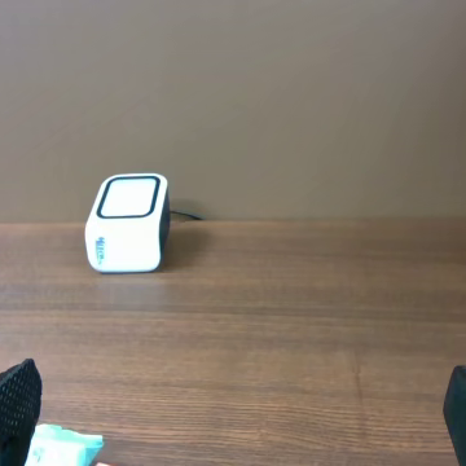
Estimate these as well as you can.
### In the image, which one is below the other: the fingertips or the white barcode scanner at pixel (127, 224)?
The fingertips appear below the white barcode scanner at pixel (127, 224) in the image.

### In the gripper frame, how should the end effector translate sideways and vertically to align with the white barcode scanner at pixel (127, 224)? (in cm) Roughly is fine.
Move the gripper 14 cm to the left and 13 cm down.

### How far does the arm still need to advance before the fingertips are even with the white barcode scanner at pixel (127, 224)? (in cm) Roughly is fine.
38 cm in the pointing direction.

